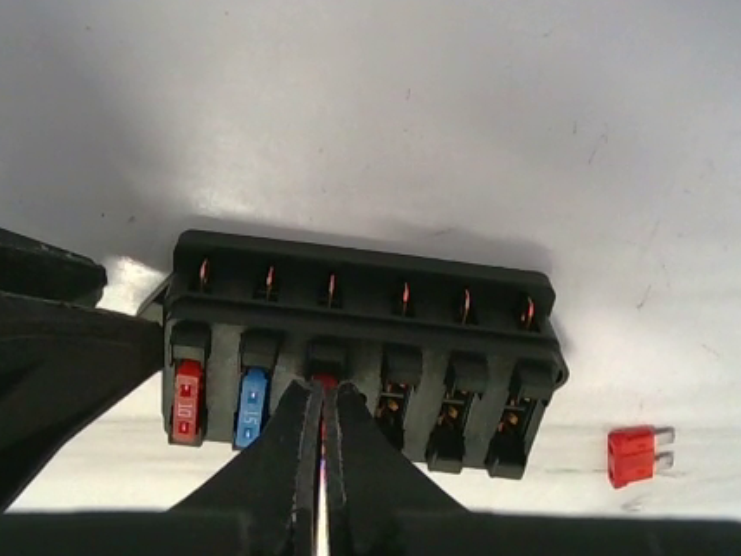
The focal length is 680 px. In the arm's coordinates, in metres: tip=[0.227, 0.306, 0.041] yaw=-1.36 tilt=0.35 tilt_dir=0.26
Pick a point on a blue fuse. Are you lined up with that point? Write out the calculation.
Blue fuse: at (255, 383)
Going straight down, the gripper lands at: (315, 330)
Offset right in the image ≈ -0.011 m
Offset up in the image ≈ 0.007 m (measured parallel to the ground, though from here the point appears below the landing spot)
Image right, in the arm's axes = (cos(yaw), sin(yaw)) = (cos(-1.36), sin(-1.36)) = (0.209, -0.978)
Image up, in the arm's axes = (-sin(yaw), cos(yaw)) = (0.978, 0.209)
Move = offset right · image right + offset up · image up = -0.011 · (0.209, -0.978) + 0.007 · (0.978, 0.209) = (0.005, 0.012) m
Goal = tip + move = (0.227, 0.306) + (0.005, 0.012) = (0.232, 0.318) m
Length of the move = √(0.005² + 0.012²) = 0.013 m
Lined up (within 0.02 m)? 0.013 < 0.02, so yes
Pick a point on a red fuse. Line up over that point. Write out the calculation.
Red fuse: at (636, 458)
Going straight down, the gripper lands at: (315, 330)
Offset right in the image ≈ 0.092 m
Offset up in the image ≈ -0.044 m
Image right, in the arm's axes = (cos(yaw), sin(yaw)) = (cos(-1.36), sin(-1.36)) = (0.209, -0.978)
Image up, in the arm's axes = (-sin(yaw), cos(yaw)) = (0.978, 0.209)
Move = offset right · image right + offset up · image up = 0.092 · (0.209, -0.978) + (-0.044) · (0.978, 0.209) = (-0.024, -0.099) m
Goal = tip + move = (0.227, 0.306) + (-0.024, -0.099) = (0.203, 0.207) m
Length of the move = √((-0.024)² + (-0.099)²) = 0.102 m
Already lined up (within 0.02 m)? 0.102 ≥ 0.02, so no
